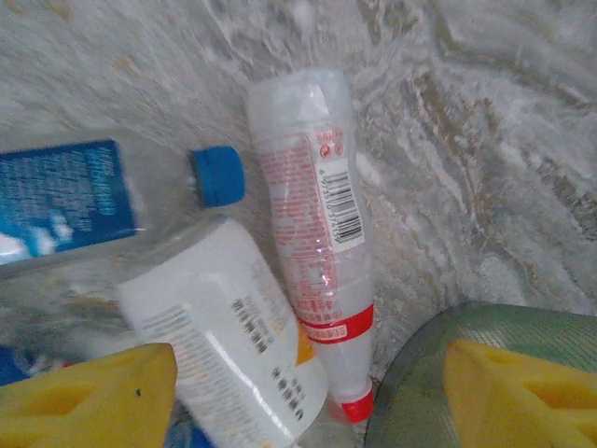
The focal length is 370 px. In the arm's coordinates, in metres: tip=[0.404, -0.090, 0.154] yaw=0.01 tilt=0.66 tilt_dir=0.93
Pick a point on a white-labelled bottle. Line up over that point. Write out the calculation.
White-labelled bottle: at (224, 345)
Going straight down, the gripper lands at: (241, 317)
Offset right in the image ≈ -0.006 m
Offset up in the image ≈ -0.011 m
Image right, in the arm's axes = (cos(yaw), sin(yaw)) = (cos(0.01), sin(0.01)) = (1.000, 0.010)
Image up, in the arm's axes = (-sin(yaw), cos(yaw)) = (-0.010, 1.000)
Move = offset right * image right + offset up * image up = -0.006 * (1.000, 0.010) + (-0.011) * (-0.010, 1.000) = (-0.006, -0.011) m
Goal = tip + move = (0.404, -0.090) + (-0.006, -0.011) = (0.398, -0.101) m
Length of the move = sqrt((-0.006)^2 + (-0.011)^2) = 0.013 m
Lined up before moving (within 0.02 m)? 0.013 < 0.02, so yes
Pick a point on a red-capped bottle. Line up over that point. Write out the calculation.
Red-capped bottle: at (312, 233)
Going straight down, the gripper lands at: (241, 317)
Offset right in the image ≈ 0.041 m
Offset up in the image ≈ 0.037 m
Image right, in the arm's axes = (cos(yaw), sin(yaw)) = (cos(0.01), sin(0.01)) = (1.000, 0.010)
Image up, in the arm's axes = (-sin(yaw), cos(yaw)) = (-0.010, 1.000)
Move = offset right * image right + offset up * image up = 0.041 * (1.000, 0.010) + 0.037 * (-0.010, 1.000) = (0.041, 0.037) m
Goal = tip + move = (0.404, -0.090) + (0.041, 0.037) = (0.445, -0.053) m
Length of the move = sqrt(0.041^2 + 0.037^2) = 0.055 m
Lined up before moving (within 0.02 m)? 0.055 >= 0.02, so no
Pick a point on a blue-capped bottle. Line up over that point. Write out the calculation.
Blue-capped bottle: at (65, 196)
Going straight down, the gripper lands at: (241, 317)
Offset right in the image ≈ -0.066 m
Offset up in the image ≈ 0.049 m
Image right, in the arm's axes = (cos(yaw), sin(yaw)) = (cos(0.01), sin(0.01)) = (1.000, 0.010)
Image up, in the arm's axes = (-sin(yaw), cos(yaw)) = (-0.010, 1.000)
Move = offset right * image right + offset up * image up = -0.066 * (1.000, 0.010) + 0.049 * (-0.010, 1.000) = (-0.066, 0.048) m
Goal = tip + move = (0.404, -0.090) + (-0.066, 0.048) = (0.338, -0.042) m
Length of the move = sqrt((-0.066)^2 + 0.048^2) = 0.082 m
Lined up before moving (within 0.02 m)? 0.082 >= 0.02, so no
